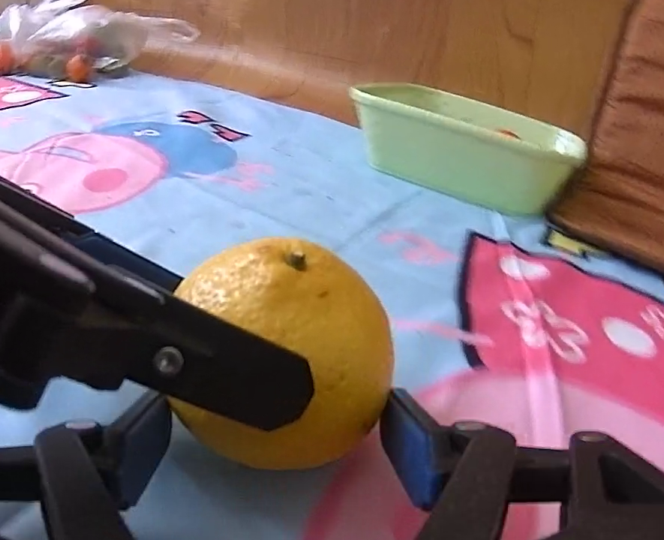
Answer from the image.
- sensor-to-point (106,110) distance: 44.6 cm.
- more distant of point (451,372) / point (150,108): Point (150,108).
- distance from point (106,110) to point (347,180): 23.4 cm.
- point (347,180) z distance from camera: 36.8 cm.
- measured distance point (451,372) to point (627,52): 36.6 cm.
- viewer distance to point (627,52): 40.5 cm.
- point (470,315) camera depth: 24.0 cm.
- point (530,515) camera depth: 14.0 cm.
